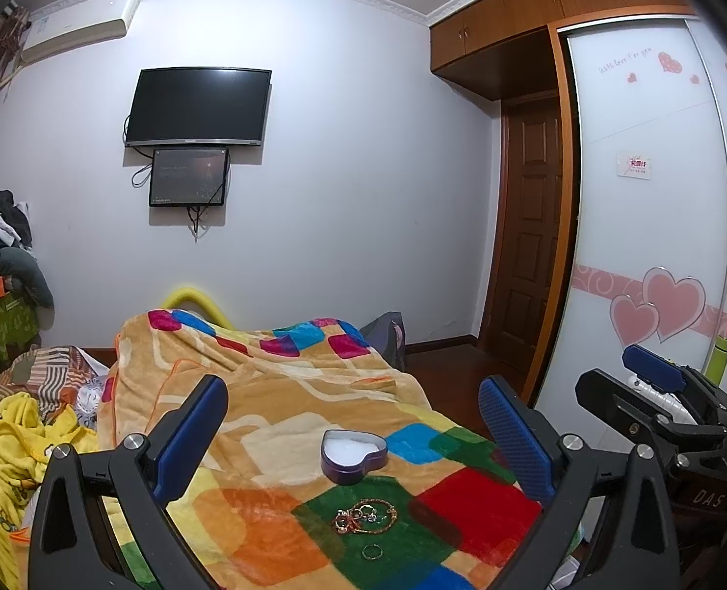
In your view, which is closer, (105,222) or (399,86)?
(105,222)

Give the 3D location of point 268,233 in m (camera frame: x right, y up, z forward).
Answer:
(-0.500, 0.322, 1.513)

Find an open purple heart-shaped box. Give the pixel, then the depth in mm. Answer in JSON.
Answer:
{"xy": [353, 454], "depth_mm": 398}

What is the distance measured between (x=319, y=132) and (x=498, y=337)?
75.16 inches

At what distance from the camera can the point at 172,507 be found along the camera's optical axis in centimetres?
22.0

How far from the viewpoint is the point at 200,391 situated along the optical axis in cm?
9.3

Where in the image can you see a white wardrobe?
[648, 222]

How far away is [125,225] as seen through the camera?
1.148 meters

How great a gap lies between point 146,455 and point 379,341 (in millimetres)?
1656

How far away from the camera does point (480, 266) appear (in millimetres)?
2291

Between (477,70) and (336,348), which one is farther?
(477,70)

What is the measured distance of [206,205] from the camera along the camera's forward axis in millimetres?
1276

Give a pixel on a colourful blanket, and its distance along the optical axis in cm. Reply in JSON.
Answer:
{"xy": [273, 418], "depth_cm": 47.5}

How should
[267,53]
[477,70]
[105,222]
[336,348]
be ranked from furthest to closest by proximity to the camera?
[477,70]
[267,53]
[105,222]
[336,348]

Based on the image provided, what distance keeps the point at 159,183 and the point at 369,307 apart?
1.412 metres

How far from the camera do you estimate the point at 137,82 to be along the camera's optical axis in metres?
0.890

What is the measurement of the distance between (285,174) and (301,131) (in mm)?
262

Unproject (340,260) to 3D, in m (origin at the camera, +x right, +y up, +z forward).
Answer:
(-0.134, 0.198, 1.740)

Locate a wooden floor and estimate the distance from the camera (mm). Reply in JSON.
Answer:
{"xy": [452, 364], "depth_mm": 2066}

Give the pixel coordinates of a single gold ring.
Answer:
(372, 550)

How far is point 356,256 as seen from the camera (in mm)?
1780

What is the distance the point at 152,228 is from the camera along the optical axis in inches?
48.18
